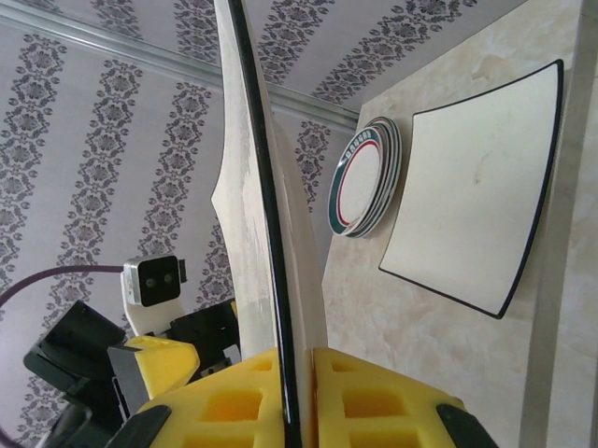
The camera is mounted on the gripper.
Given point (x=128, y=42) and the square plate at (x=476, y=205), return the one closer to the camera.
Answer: the square plate at (x=476, y=205)
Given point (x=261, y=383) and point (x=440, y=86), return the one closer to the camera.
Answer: point (x=261, y=383)
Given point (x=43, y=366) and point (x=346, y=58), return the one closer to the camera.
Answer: point (x=43, y=366)
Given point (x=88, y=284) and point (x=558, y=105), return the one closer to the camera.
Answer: point (x=558, y=105)
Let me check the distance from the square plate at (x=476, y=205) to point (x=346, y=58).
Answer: 33.8 centimetres
